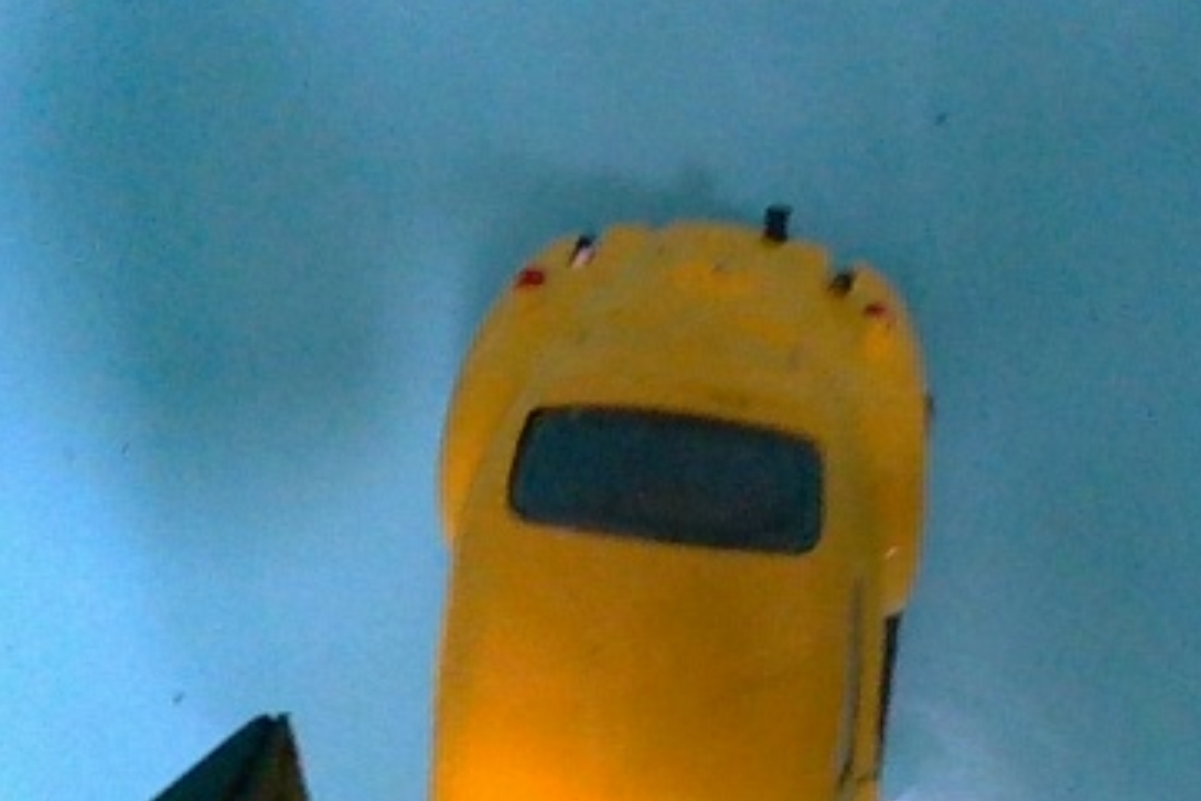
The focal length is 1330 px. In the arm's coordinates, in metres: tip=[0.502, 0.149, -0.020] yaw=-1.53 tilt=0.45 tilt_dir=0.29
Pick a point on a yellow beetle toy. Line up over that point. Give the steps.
Yellow beetle toy: at (669, 696)
Going straight down, the gripper lands at: (799, 727)
Gap right in the picture ≈ -0.010 m
Gap up in the picture ≈ 0.003 m
Picture right, in the arm's axes = (cos(yaw), sin(yaw)) = (cos(-1.53), sin(-1.53)) = (0.041, -0.999)
Picture up, in the arm's axes = (-sin(yaw), cos(yaw)) = (0.999, 0.041)
Move = gap right · picture right + gap up · picture up = -0.010 · (0.041, -0.999) + 0.003 · (0.999, 0.041) = (0.003, 0.010) m
Goal = tip + move = (0.502, 0.149) + (0.003, 0.010) = (0.505, 0.159) m
Distance to move = √(0.003² + 0.010²) = 0.010 m
Lined up before the move (within 0.02 m)? 0.010 < 0.02, so yes
